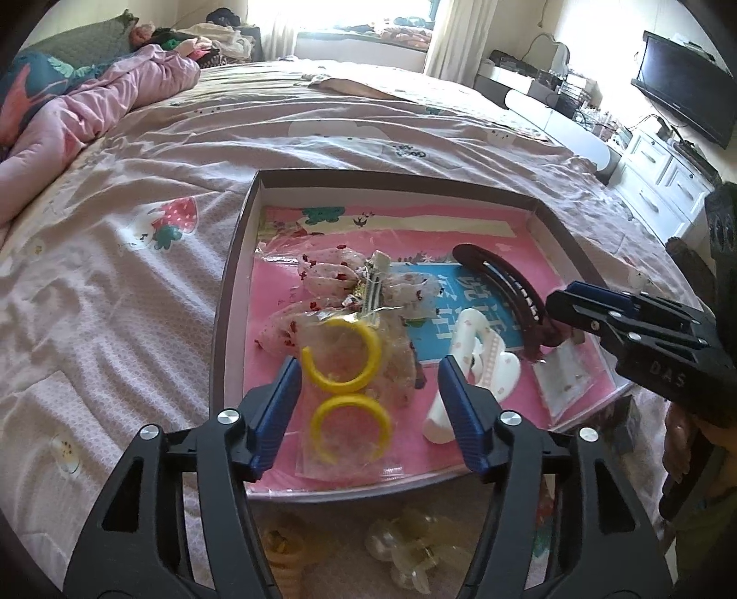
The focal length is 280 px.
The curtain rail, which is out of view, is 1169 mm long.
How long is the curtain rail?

The curtain rail is 1169 mm long.

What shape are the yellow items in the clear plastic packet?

Open rings

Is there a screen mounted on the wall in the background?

Yes, there is.

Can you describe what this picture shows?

Black gripper jaws are held over a bed where a shallow box with a pink base holds hair accessories and other small items, with a bedroom in the background.

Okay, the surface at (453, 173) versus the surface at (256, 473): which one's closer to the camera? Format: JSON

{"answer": "surface at (256, 473)"}

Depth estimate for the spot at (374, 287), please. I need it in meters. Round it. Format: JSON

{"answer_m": 0.15}

